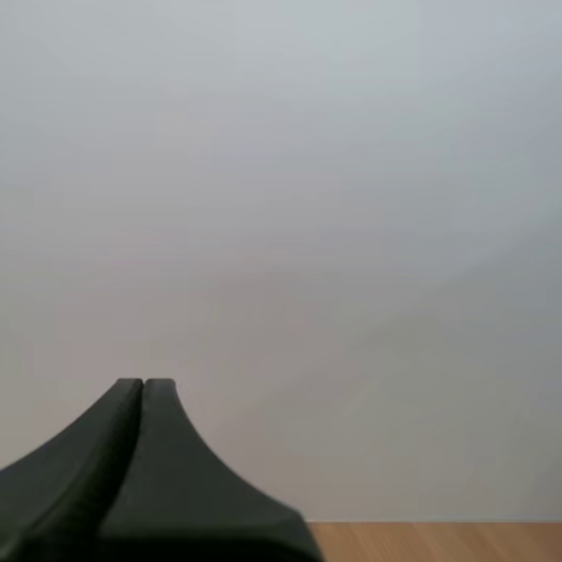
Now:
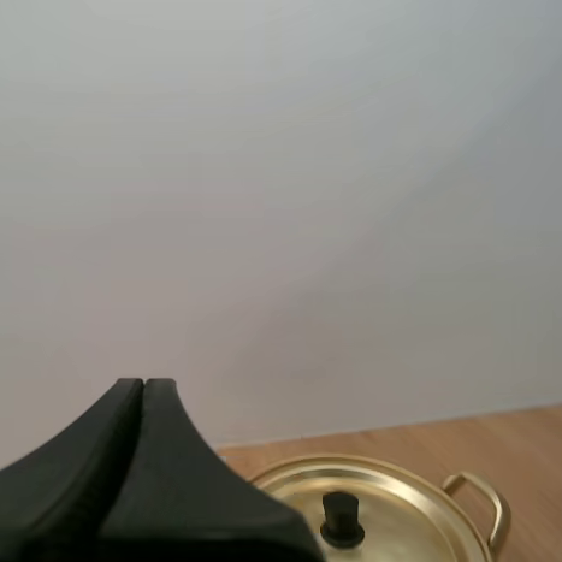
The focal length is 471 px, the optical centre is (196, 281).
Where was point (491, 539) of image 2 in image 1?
out of view
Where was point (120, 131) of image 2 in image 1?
[132, 234]
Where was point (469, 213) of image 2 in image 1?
[439, 350]
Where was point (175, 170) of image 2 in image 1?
[177, 275]
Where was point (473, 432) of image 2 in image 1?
[409, 541]
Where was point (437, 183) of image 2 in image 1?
[415, 320]
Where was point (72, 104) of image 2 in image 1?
[90, 203]
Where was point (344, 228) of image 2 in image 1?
[324, 347]
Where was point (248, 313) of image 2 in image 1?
[224, 408]
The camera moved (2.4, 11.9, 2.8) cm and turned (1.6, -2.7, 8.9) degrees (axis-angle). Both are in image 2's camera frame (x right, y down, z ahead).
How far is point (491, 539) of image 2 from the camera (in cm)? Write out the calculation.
In image 1: out of view, so can't triangulate
Depth by eye: about 28.8 cm
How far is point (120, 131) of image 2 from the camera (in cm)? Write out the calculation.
In image 1: (132, 234)
Lens distortion: small
With the camera's turn undone = (132, 234) rotated by (-1.6, 2.7, -8.9) degrees = (149, 256)
Parallax in y = 256 - 131 = 125 px
Pixels from centre = 256 - 281 = -25 px
Depth = (focal length * move down - pixels from centre * move ahead) / parallax = (471 * 11.9 - (-25) * 2.8) / 125 = (5604.9 - (-70)) / 125 = 5674.9 / 125 = 45.4 cm
